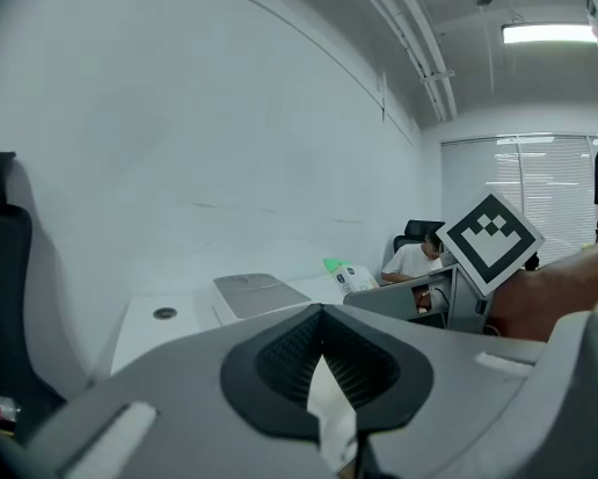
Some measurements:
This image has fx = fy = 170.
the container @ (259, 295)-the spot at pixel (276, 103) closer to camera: The container @ (259, 295)
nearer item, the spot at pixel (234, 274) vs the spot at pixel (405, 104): The spot at pixel (234, 274)
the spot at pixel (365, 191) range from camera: 116.3cm
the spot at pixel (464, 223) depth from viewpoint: 10.1cm
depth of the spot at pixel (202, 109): 49.3cm
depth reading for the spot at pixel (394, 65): 143.0cm
